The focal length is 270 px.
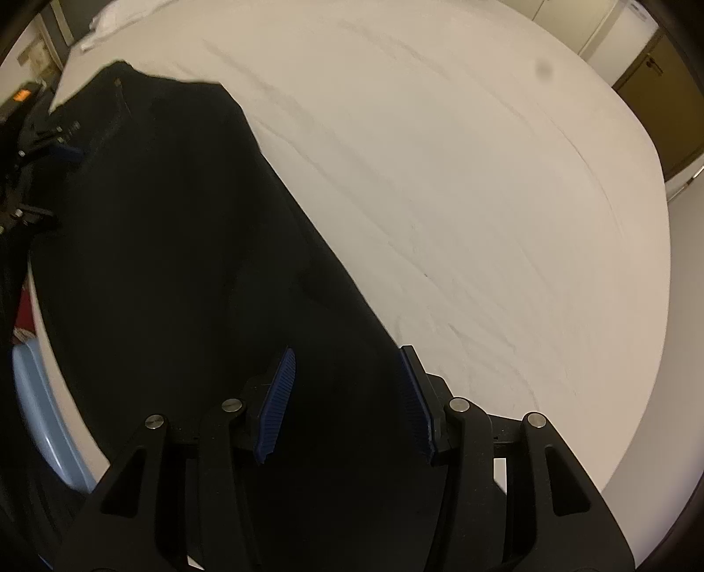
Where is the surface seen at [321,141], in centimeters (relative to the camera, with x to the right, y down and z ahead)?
(-1.7, -11.6, 18.7)

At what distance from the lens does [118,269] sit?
0.13 meters

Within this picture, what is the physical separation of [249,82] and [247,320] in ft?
0.83

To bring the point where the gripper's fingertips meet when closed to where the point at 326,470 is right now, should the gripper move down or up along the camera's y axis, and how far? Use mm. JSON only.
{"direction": "down", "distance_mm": 53}

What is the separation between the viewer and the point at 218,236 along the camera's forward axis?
148mm

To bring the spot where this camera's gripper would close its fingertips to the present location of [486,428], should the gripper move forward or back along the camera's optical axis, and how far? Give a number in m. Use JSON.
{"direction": "back", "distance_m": 0.065}

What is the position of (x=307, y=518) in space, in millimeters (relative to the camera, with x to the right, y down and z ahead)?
(-19, 119, 108)

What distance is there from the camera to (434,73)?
0.23 m

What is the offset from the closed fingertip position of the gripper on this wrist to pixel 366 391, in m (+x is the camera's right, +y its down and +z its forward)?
(0.010, 0.014, 0.003)

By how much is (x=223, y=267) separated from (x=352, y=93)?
0.20m

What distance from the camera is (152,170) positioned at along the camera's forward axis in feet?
0.51

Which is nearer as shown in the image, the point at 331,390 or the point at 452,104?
the point at 331,390

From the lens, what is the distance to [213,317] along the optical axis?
0.14 meters

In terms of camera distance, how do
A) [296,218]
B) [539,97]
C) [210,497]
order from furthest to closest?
[539,97]
[296,218]
[210,497]

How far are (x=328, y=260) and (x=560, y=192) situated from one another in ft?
0.77

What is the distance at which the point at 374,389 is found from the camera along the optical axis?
5.25 inches

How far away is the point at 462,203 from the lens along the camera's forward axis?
176 mm

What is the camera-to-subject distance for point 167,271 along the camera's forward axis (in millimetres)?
140

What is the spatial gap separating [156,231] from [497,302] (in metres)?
0.23

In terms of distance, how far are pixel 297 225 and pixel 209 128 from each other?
124 millimetres

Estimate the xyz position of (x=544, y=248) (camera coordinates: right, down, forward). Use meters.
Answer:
(0.156, -0.034, 0.171)

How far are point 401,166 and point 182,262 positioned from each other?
0.16 m

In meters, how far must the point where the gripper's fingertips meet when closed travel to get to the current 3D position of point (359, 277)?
0.05

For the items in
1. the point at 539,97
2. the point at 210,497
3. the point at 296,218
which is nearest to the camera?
the point at 210,497

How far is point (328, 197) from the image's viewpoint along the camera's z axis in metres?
0.17

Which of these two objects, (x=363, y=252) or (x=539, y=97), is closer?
(x=363, y=252)
